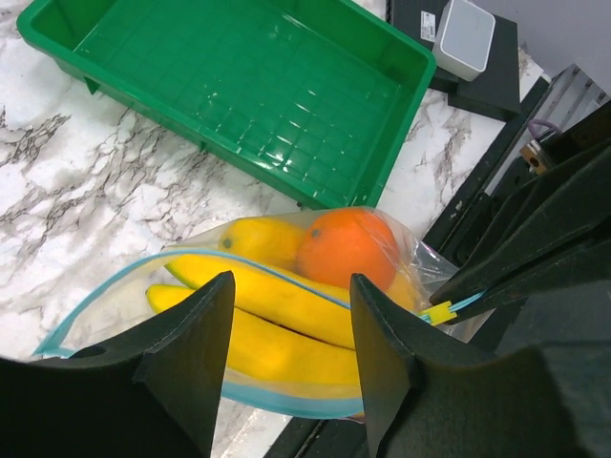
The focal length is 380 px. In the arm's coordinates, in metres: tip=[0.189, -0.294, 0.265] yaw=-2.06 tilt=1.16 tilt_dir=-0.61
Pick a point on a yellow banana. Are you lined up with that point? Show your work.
Yellow banana: at (263, 295)
Going straight down, the gripper lands at: (257, 302)
Gap right in the image ~ 0.003 m
Gap up in the image ~ 0.004 m
Image right, in the arm's axes = (cos(yaw), sin(yaw)) = (cos(-2.06), sin(-2.06)) = (-0.470, -0.883)
Image up, in the arm's axes = (-sin(yaw), cos(yaw)) = (0.883, -0.470)
Move = gap right * image right + gap up * image up = 0.003 * (-0.470, -0.883) + 0.004 * (0.883, -0.470) = (0.002, -0.005) m
Target = tip + move = (0.189, -0.294) + (0.002, -0.005) = (0.191, -0.299) m
Length of the move = sqrt(0.002**2 + (-0.005)**2) = 0.005 m
Lined up (within 0.02 m)? 0.005 < 0.02, so yes
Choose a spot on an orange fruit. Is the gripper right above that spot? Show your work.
Orange fruit: at (347, 242)
Going straight down, the gripper lands at: (257, 302)
Gap right in the image ~ 0.059 m
Gap up in the image ~ 0.040 m
Image right, in the arm's axes = (cos(yaw), sin(yaw)) = (cos(-2.06), sin(-2.06)) = (-0.470, -0.883)
Image up, in the arm's axes = (-sin(yaw), cos(yaw)) = (0.883, -0.470)
Move = gap right * image right + gap up * image up = 0.059 * (-0.470, -0.883) + 0.040 * (0.883, -0.470) = (0.008, -0.071) m
Target = tip + move = (0.189, -0.294) + (0.008, -0.071) = (0.197, -0.365) m
Length of the move = sqrt(0.008**2 + (-0.071)**2) = 0.071 m
Lined up (within 0.02 m)? 0.071 >= 0.02, so no
